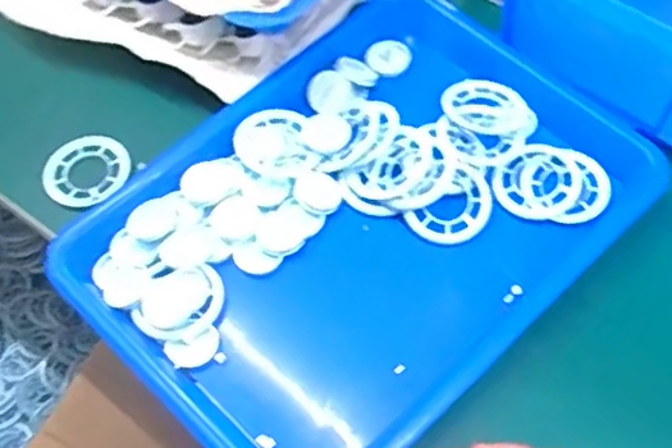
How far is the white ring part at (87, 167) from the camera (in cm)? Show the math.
Endpoints: (41, 171), (132, 171)
Physical span: about 6.3 cm
Apparent span = 132 - 41 = 91 px
Focal length: about 740 px
Depth = focal length * physical span / apparent span = 740 * 6.3 / 91 = 51.2 cm
